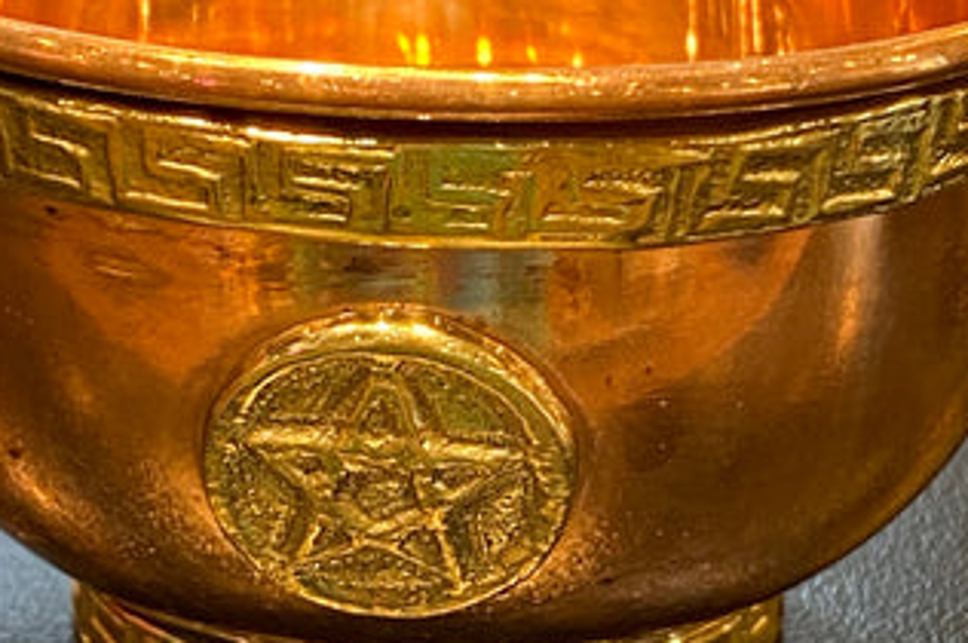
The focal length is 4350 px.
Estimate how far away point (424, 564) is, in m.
0.228
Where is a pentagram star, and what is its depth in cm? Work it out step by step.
Pixel: (390, 488)
Edge pixels: (246, 445), (516, 518)
Span in the image = √((516 - 246)² + (518 - 445)²) = 280 px
True span ≈ 1.4 cm
Distance = focal length × true span / span in the image = 4350 × 1.4 / 280 = 21.8 cm
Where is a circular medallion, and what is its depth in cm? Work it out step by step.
Pixel: (390, 463)
Edge pixels: (206, 451), (574, 476)
Span in the image = √((574 - 206)² + (476 - 451)²) = 369 px
True span ≈ 1.9 cm
Distance = focal length × true span / span in the image = 4350 × 1.9 / 369 = 22.4 cm
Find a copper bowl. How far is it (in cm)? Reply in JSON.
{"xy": [433, 194], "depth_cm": 21.6}
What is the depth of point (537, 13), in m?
0.310
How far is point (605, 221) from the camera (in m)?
0.219
